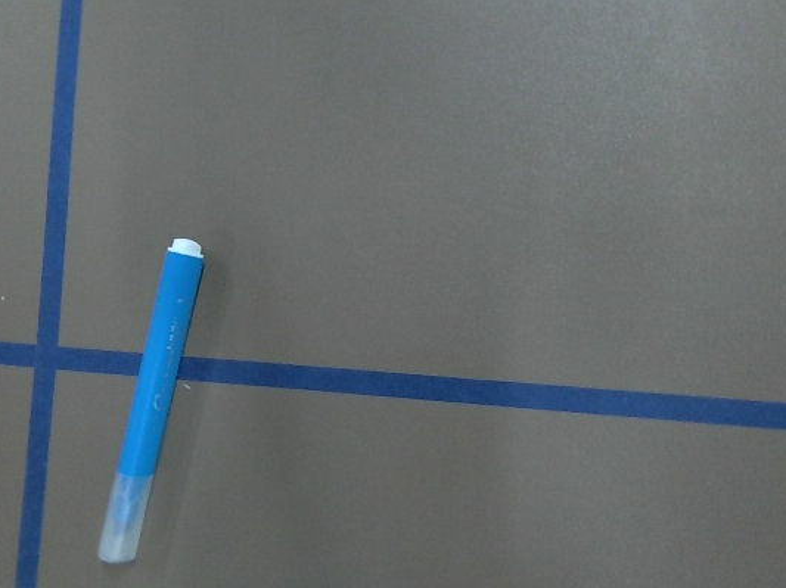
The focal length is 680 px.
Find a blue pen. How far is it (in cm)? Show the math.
Pixel: (182, 271)
Opposite edges: (114, 562), (189, 240)
Span in the image = sqrt((189 - 114)^2 + (562 - 240)^2) = 331 px
Actual span: about 13.4 cm
Depth = focal length * actual span / span in the image = 680 * 13.4 / 331 = 27.5 cm
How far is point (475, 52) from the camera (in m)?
0.277
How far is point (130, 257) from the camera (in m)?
0.292
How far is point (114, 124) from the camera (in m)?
0.297
